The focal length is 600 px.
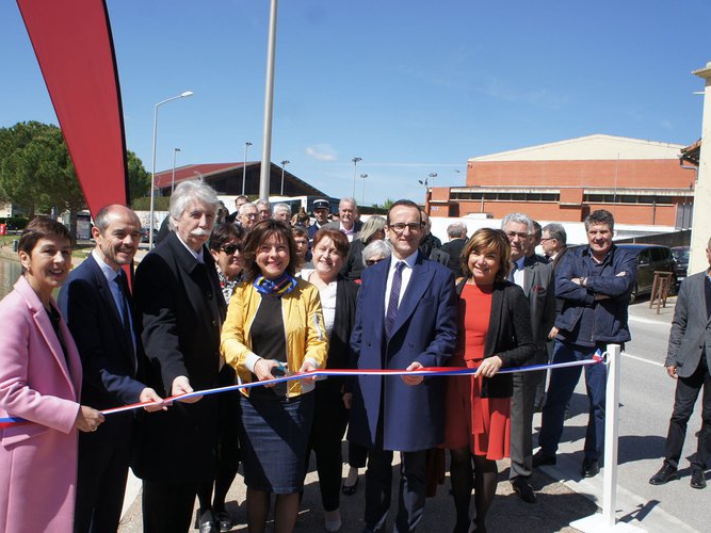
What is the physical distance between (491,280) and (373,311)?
83 centimetres

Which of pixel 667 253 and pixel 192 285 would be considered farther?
pixel 667 253

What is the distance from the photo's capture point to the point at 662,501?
4.70 meters

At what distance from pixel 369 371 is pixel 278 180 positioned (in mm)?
74156

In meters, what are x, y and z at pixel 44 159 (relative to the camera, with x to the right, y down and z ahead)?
(-23.15, -7.97, 43.85)

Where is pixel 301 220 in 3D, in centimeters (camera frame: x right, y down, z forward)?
(-82, -70, 898)

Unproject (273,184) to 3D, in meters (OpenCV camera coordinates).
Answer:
(-10.46, -10.36, 76.03)

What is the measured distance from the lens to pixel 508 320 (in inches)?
153

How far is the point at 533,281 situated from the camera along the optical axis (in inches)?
202

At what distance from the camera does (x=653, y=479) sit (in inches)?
198

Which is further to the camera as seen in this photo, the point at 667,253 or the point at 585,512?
the point at 667,253

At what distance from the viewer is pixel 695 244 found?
63.7ft

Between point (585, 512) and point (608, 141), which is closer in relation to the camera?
point (585, 512)

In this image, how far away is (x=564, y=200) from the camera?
5383cm

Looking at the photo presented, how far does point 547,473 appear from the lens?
5166 mm

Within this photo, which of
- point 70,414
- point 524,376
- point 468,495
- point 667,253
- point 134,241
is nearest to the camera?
point 70,414

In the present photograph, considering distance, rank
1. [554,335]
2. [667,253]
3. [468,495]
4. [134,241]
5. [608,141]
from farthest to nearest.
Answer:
[608,141], [667,253], [554,335], [468,495], [134,241]

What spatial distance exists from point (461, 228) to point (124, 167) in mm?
4439

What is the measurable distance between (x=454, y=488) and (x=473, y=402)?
564 millimetres

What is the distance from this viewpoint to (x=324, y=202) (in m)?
8.27

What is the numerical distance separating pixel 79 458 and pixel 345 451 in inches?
124

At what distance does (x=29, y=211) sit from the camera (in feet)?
160

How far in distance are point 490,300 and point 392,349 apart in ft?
2.45
